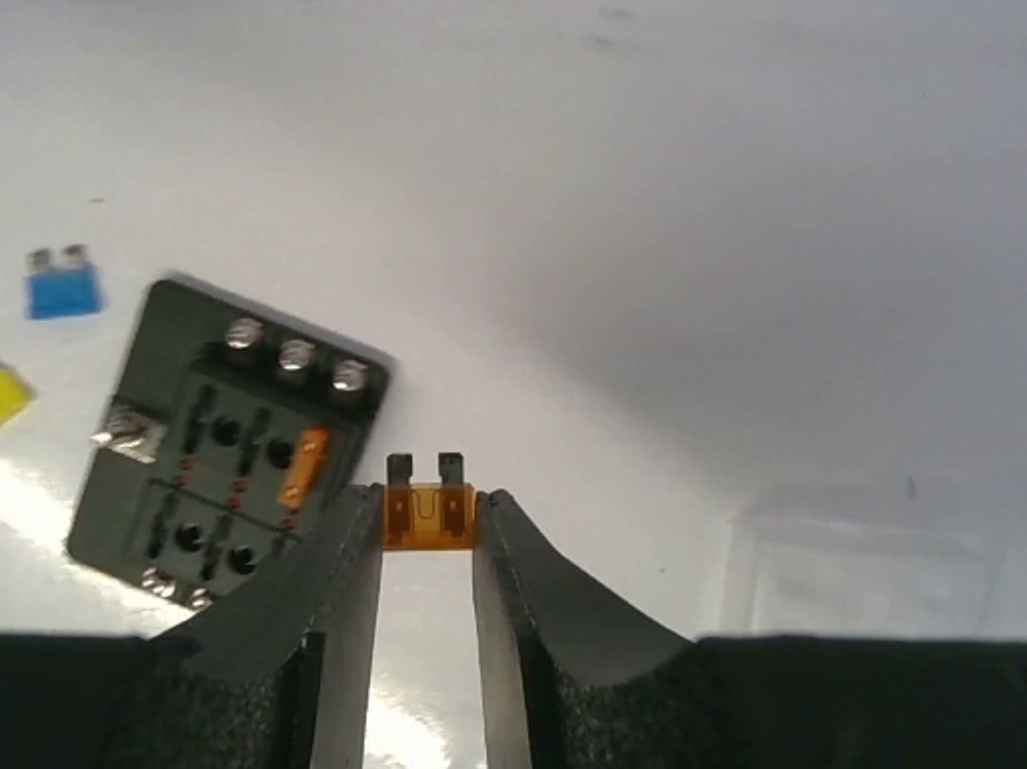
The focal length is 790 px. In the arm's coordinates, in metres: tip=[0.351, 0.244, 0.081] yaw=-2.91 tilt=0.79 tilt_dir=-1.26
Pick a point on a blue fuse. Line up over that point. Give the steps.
Blue fuse: at (61, 293)
Spot straight below the gripper: (412, 504)
Error right in the picture ≈ -0.105 m
Error up in the picture ≈ 0.044 m
Picture right, in the arm's axes = (cos(yaw), sin(yaw)) = (cos(-2.91), sin(-2.91)) = (-0.973, -0.230)
Picture up, in the arm's axes = (-sin(yaw), cos(yaw)) = (0.230, -0.973)
Move = error right × picture right + error up × picture up = -0.105 × (-0.973, -0.230) + 0.044 × (0.230, -0.973) = (0.112, -0.019) m
New position = tip + move = (0.351, 0.244) + (0.112, -0.019) = (0.463, 0.225) m
Distance to move = √(0.112² + (-0.019)²) = 0.114 m
Lined up before the move (within 0.02 m)? 0.114 ≥ 0.02, so no
